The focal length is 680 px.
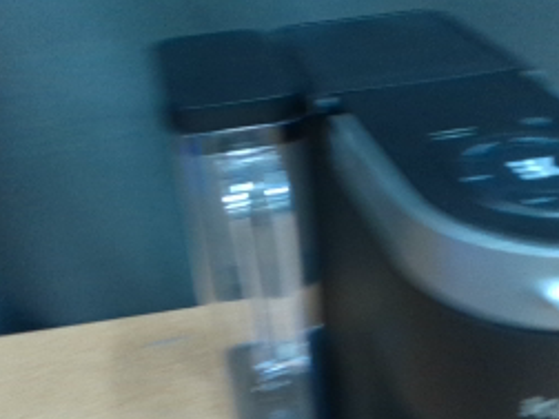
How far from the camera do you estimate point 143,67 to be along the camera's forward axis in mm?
557

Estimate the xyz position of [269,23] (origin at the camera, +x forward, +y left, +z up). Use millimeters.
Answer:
(552, 8, 150)

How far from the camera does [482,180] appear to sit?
0.266 metres

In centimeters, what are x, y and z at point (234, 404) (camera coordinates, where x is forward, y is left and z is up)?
(48.6, 3.3, -14.0)

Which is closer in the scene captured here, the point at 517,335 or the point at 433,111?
the point at 517,335

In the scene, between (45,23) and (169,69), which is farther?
(45,23)

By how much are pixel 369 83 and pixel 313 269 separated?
0.399ft

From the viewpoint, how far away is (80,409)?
0.582 metres

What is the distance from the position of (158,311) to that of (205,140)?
14.37 inches

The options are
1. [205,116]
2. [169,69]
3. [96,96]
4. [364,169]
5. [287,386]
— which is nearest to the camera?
[364,169]

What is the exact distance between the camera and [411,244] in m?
0.264

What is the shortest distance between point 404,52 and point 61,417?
1.348 ft

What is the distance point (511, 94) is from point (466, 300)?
0.436ft

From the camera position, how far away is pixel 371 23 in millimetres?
447

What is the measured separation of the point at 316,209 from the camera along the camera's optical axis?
0.397m

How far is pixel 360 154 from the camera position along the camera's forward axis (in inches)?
12.00

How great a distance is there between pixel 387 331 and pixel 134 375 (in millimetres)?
357

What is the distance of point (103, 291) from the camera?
0.666 meters

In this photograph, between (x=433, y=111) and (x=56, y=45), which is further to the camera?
(x=56, y=45)

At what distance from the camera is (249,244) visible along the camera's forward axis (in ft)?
1.171

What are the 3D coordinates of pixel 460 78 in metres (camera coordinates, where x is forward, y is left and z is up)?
(0.360, -0.095, 0.069)

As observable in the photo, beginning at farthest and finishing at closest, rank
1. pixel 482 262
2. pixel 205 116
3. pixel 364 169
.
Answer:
pixel 205 116 → pixel 364 169 → pixel 482 262

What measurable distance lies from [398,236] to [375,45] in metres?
0.175
